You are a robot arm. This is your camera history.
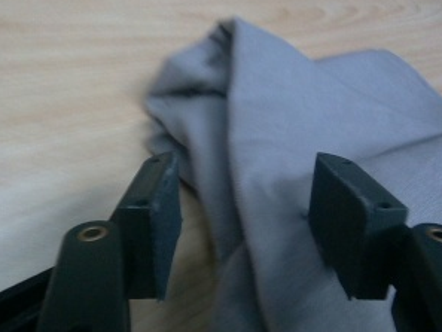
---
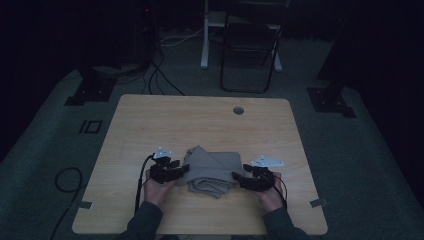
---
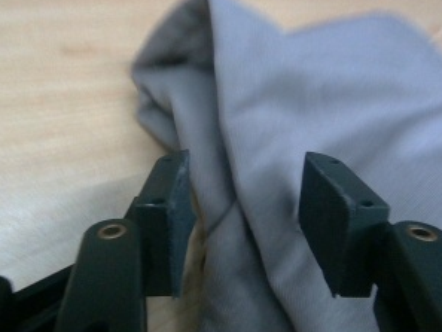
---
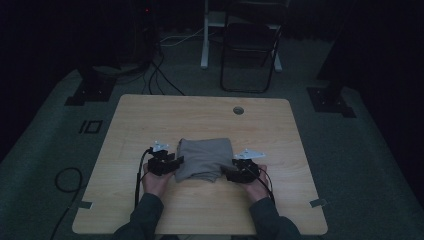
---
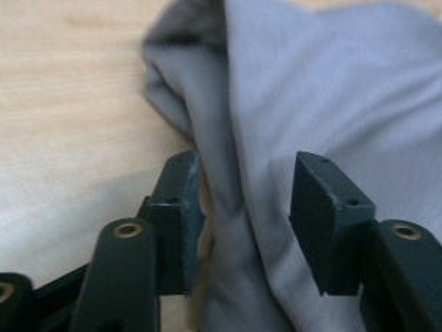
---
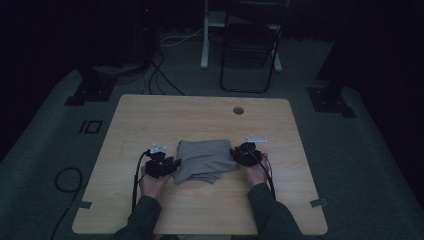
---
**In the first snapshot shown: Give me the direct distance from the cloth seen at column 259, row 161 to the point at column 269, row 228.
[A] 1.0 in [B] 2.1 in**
[A]

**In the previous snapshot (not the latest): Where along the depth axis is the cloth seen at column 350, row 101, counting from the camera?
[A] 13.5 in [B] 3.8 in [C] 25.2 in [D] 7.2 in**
[D]

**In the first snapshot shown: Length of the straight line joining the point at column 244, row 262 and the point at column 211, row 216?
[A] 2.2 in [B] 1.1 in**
[B]

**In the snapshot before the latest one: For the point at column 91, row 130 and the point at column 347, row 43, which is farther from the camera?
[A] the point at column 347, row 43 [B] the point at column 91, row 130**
[A]

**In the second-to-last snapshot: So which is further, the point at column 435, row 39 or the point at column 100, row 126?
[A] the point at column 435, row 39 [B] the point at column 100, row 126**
[A]

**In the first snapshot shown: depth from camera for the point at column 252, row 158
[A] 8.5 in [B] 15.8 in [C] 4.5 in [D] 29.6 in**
[C]

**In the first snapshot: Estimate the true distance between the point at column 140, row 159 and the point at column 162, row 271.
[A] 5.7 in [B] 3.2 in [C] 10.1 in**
[B]

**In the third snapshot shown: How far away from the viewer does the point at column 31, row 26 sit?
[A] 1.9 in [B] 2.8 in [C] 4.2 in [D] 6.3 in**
[D]

